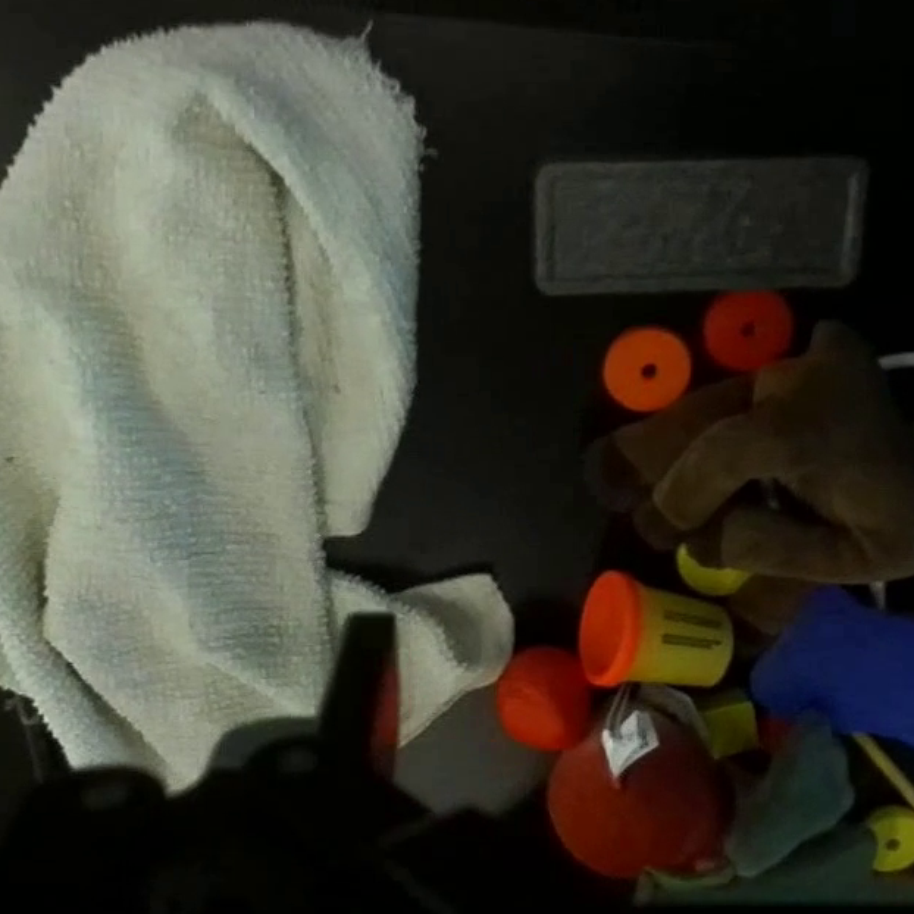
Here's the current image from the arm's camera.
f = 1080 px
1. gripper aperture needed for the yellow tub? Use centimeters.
4
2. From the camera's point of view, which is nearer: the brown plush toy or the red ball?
brown plush toy
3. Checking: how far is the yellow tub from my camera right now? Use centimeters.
45
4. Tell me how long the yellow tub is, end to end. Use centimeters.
7
